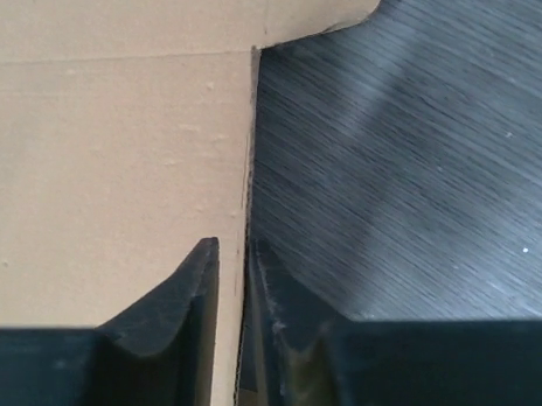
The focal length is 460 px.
Query: Depth of the point at [199, 329] from the viewer?
Result: The camera is separated from the point at [199, 329] by 8.0 cm.
Query: Which has more distance from the camera: the point at [353, 145] or the point at [92, 316]?
Result: Out of the point at [92, 316] and the point at [353, 145], the one further from the camera is the point at [92, 316].
Query: If you stretched a string from the point at [199, 329] straight to the point at [159, 161], how long would it be?
Result: The Euclidean distance from the point at [199, 329] to the point at [159, 161] measures 14.9 cm.
Query: Along the viewing direction, how far away is the point at [159, 161]?
Result: Seen from the camera, the point at [159, 161] lies at a depth of 21.7 cm.
Query: What distance separates the point at [13, 169] from the camera?
Result: Relative to the camera, the point at [13, 169] sits at a depth of 24.1 cm.
Query: Camera-to-point at [384, 286] range?
Result: As far as I can tell, the point at [384, 286] is 21.4 cm from the camera.
